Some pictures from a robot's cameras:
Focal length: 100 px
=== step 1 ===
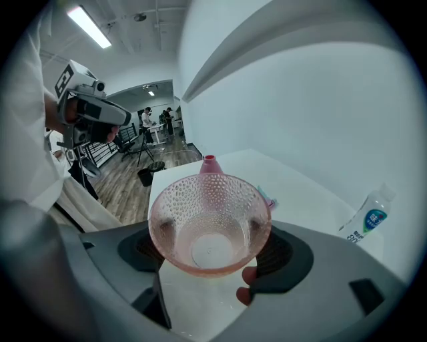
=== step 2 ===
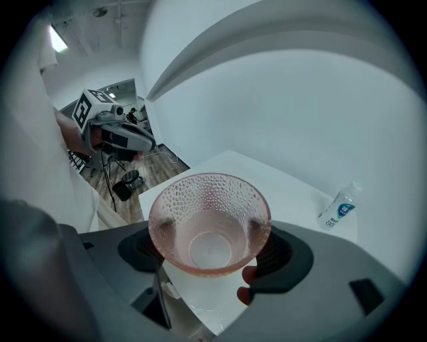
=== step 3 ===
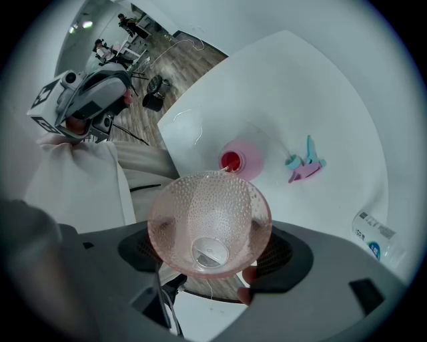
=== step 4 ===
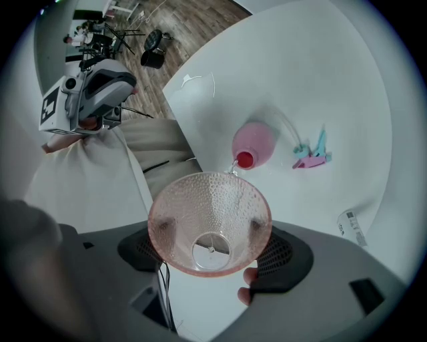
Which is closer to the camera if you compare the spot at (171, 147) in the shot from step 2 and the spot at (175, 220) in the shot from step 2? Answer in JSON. {"estimate": "spot at (175, 220) in the shot from step 2"}
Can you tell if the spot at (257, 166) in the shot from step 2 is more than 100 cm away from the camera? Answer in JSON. {"estimate": false}
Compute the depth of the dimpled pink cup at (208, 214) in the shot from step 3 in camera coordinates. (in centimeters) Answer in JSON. {"estimate_cm": 8.0}
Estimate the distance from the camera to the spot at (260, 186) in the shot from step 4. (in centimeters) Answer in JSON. {"estimate_cm": 27.6}
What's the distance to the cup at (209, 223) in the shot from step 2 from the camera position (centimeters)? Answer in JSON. {"estimate_cm": 10.1}
